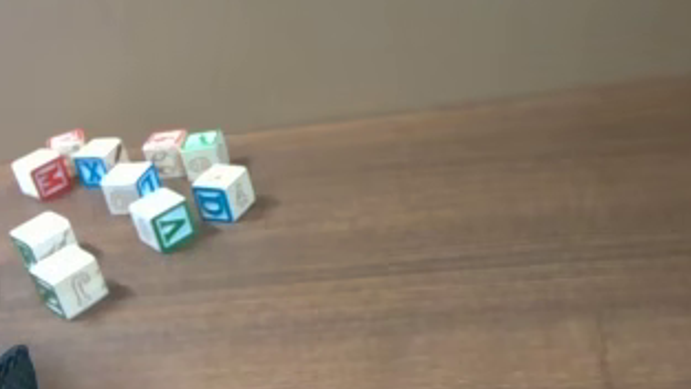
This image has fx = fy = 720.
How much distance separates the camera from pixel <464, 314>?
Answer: 15.4 inches
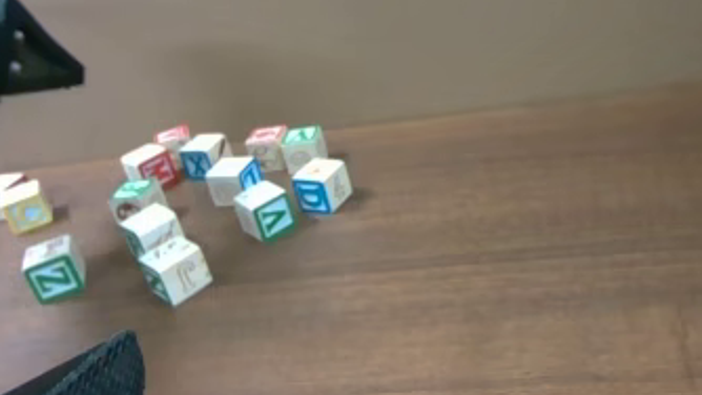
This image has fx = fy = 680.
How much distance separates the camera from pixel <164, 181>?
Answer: 25.2 inches
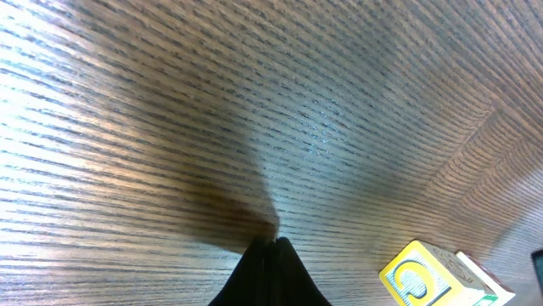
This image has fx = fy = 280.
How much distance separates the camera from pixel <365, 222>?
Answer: 4.5 inches
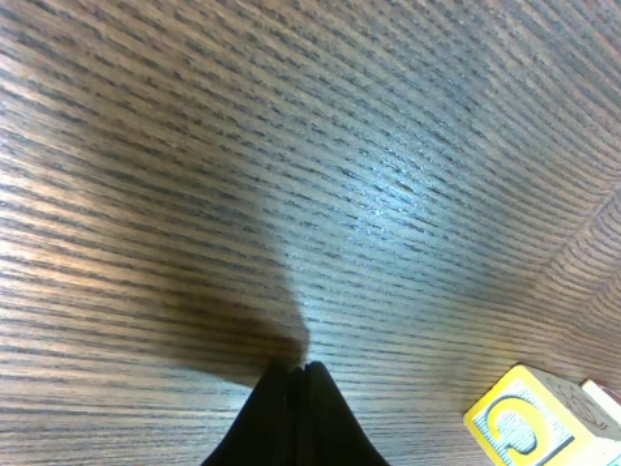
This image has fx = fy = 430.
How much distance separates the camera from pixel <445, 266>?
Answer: 3.9 inches
